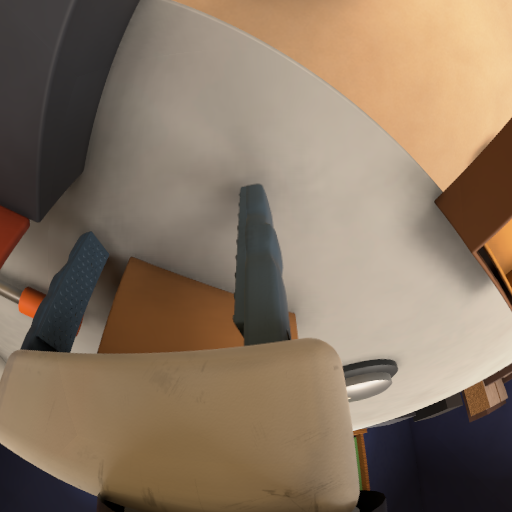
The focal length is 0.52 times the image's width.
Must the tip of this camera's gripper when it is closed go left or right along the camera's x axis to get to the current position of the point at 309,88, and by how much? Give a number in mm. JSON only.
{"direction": "right", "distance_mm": 31}

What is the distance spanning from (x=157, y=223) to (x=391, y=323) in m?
0.26

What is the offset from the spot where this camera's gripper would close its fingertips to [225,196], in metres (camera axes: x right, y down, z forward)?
(-0.012, -0.007, 0.013)

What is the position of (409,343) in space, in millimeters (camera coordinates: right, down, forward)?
(214, 122, 312)

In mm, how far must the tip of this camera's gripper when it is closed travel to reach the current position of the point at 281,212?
31

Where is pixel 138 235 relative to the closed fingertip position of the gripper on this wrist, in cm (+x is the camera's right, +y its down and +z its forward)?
(-7.3, 1.3, 3.2)

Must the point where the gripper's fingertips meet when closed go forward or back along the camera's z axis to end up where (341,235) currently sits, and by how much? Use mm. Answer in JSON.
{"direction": "forward", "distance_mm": 36}

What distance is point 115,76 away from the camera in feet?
0.31

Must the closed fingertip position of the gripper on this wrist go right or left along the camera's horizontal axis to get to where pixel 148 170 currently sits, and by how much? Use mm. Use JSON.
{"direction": "left", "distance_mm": 54}

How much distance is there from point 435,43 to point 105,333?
1120mm

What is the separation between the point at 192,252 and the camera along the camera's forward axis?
179 millimetres

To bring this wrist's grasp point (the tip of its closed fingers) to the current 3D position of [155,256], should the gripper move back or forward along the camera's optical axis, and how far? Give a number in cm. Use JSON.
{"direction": "forward", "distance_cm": 4.7}

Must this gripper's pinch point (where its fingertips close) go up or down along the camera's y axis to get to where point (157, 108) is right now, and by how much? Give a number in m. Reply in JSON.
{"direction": "up", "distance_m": 0.045}

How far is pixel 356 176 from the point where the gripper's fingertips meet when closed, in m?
0.07

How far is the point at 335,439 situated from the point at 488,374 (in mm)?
1196

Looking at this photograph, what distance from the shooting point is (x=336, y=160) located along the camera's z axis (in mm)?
131

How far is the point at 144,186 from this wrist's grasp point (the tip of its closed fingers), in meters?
0.06

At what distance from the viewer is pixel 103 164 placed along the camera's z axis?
12.7 centimetres

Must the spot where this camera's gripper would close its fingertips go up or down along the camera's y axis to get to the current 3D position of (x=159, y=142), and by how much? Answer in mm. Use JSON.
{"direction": "up", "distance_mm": 32}

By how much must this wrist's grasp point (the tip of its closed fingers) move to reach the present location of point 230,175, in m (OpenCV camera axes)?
(-0.008, -0.017, 0.004)
